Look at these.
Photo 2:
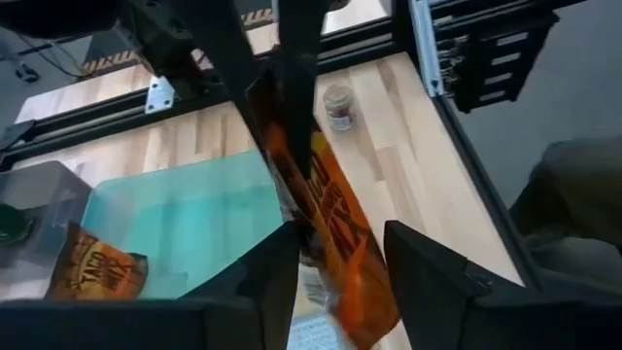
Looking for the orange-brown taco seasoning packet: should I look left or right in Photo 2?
left
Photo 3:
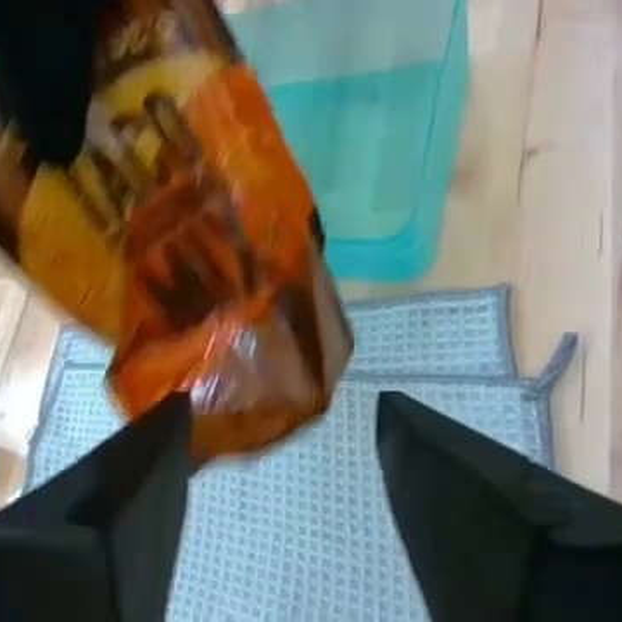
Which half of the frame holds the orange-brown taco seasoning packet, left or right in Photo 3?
left
